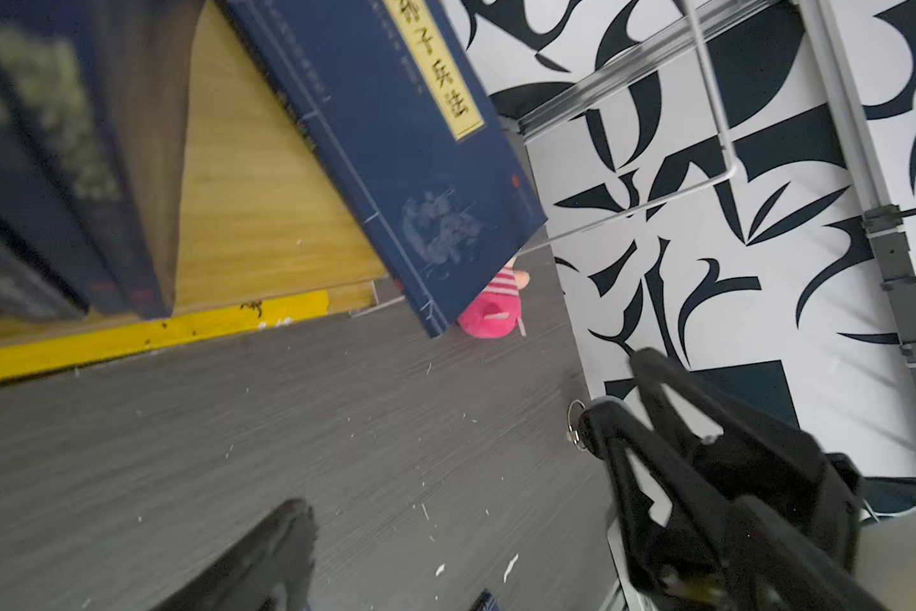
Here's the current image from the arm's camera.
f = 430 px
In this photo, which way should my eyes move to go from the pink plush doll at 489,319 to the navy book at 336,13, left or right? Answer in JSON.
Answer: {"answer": "left"}
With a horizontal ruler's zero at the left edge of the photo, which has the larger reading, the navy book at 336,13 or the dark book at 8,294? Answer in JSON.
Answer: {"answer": "the navy book"}
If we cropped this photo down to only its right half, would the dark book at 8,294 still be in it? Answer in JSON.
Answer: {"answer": "no"}
